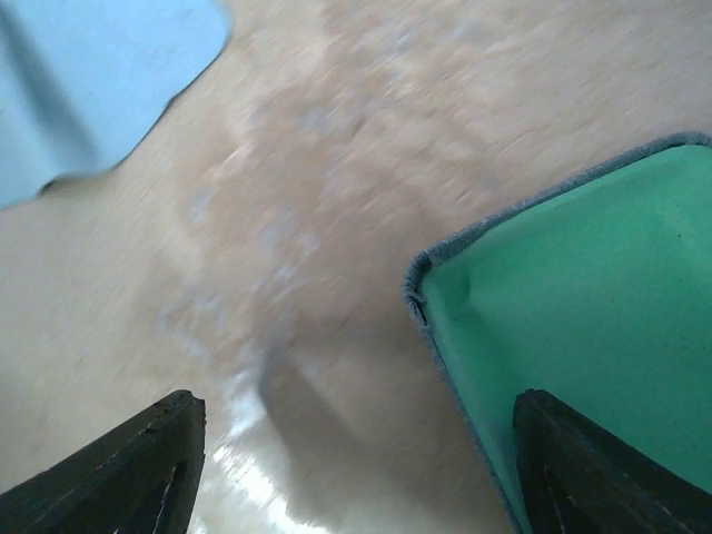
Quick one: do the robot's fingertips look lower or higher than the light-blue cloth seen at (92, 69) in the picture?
lower
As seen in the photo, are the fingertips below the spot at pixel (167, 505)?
no
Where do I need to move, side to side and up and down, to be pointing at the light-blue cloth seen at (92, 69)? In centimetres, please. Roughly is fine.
left: 8, up: 7
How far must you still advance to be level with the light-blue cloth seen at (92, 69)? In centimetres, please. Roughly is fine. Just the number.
7
